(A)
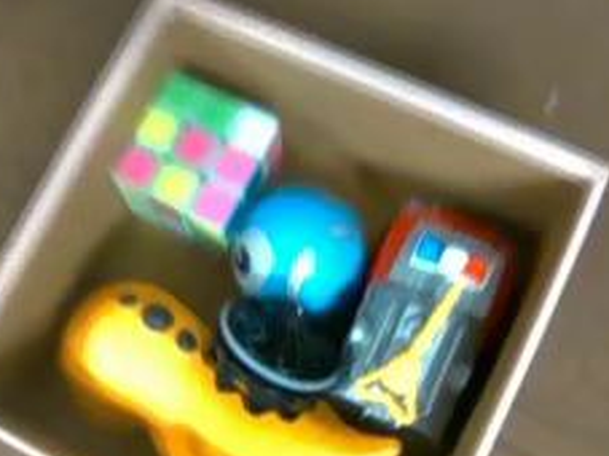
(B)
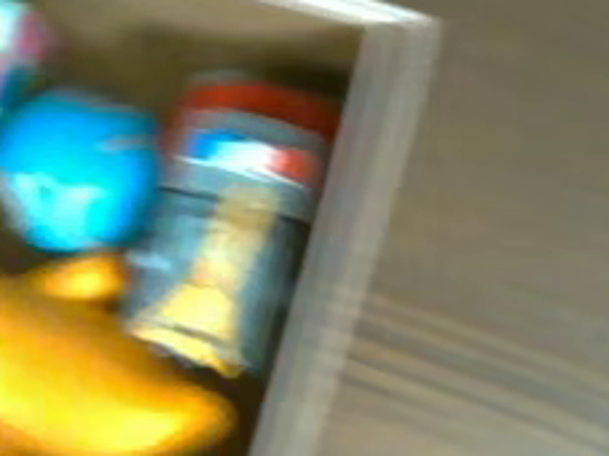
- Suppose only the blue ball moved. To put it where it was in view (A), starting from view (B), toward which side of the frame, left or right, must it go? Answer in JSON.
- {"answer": "right"}
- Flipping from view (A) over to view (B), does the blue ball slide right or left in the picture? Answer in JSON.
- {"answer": "left"}
